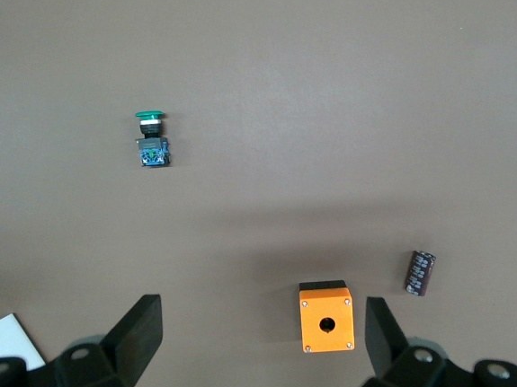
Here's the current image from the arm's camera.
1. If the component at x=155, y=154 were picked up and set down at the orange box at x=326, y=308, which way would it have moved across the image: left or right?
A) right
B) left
A)
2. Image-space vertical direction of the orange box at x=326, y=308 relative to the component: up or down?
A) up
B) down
B)
